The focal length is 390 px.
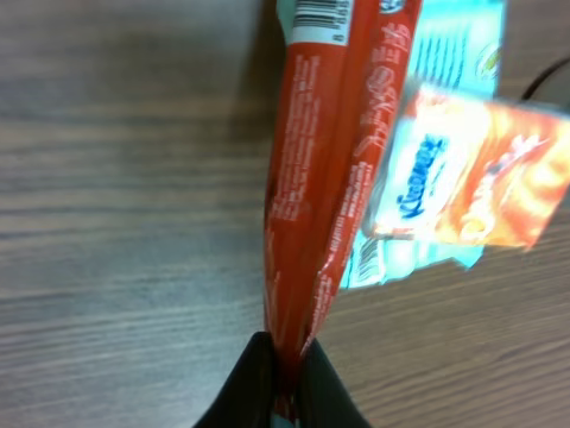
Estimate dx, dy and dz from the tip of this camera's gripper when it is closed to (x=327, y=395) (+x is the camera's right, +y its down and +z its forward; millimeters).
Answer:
(6, -5, -32)

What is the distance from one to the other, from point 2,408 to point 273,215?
17.7cm

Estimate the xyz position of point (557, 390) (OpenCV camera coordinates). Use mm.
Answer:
(197, 127, 273)

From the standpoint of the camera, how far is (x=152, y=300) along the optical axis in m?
0.170

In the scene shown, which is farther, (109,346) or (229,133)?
(109,346)

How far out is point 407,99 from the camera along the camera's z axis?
109 mm

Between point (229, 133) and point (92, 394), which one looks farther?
point (92, 394)

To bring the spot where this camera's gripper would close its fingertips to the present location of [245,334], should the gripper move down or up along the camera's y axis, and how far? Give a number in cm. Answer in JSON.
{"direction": "down", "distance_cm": 2.5}

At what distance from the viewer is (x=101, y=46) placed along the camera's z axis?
0.422ft

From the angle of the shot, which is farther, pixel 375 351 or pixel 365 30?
pixel 375 351

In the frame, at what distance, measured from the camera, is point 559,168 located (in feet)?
0.420

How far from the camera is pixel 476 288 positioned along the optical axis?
0.702 feet

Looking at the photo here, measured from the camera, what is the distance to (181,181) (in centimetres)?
15.2

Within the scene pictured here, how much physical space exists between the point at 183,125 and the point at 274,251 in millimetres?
83

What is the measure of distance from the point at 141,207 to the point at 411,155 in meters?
0.103

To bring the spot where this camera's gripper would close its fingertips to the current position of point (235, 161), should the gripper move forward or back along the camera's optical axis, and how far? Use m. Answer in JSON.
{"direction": "forward", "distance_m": 0.059}

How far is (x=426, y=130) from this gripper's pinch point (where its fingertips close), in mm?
72

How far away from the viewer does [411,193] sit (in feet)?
0.391

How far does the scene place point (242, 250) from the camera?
6.70 inches

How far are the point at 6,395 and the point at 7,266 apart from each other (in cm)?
6.6

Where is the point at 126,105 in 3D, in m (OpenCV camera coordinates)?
(-0.056, -0.039, 0.137)

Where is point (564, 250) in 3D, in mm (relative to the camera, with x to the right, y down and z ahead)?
(162, 21, 219)

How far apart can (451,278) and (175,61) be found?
172 mm

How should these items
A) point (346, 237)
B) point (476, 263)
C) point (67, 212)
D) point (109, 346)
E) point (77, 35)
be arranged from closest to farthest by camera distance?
point (346, 237) < point (77, 35) < point (67, 212) < point (109, 346) < point (476, 263)

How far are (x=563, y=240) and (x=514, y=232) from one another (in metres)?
0.106

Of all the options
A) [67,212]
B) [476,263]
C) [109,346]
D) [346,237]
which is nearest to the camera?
[346,237]

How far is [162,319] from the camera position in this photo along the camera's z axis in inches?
6.87
